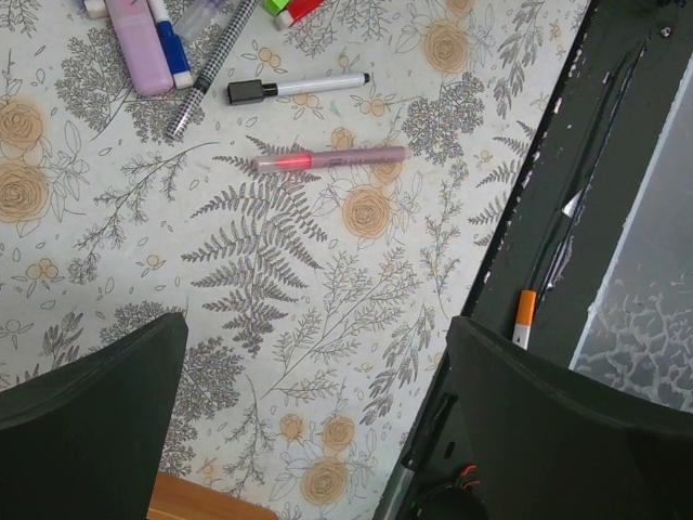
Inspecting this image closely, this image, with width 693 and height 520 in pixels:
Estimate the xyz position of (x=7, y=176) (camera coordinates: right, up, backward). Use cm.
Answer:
(-21.0, 5.2, -27.6)

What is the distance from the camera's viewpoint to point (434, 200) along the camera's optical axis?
0.381 metres

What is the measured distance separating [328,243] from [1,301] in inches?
8.63

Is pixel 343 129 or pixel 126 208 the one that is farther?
pixel 343 129

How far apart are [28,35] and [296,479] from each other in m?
0.355

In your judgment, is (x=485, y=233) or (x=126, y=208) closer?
(x=126, y=208)

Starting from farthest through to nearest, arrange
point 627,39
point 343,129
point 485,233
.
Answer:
point 627,39 > point 485,233 > point 343,129

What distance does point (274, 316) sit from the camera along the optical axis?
0.342 meters

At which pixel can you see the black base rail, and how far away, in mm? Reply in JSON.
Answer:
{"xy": [622, 108], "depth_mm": 435}

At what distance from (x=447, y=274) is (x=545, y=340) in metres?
0.119

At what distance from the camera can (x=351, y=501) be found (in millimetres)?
376

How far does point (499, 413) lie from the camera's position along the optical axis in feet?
0.354

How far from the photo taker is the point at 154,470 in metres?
0.120

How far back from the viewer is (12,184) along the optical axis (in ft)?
0.910

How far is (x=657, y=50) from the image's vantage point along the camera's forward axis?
0.445 m

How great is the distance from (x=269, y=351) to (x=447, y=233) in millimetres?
172

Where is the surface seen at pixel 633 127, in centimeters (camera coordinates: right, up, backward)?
(26.6, 12.3, -44.2)

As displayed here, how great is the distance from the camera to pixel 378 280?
36.9 centimetres
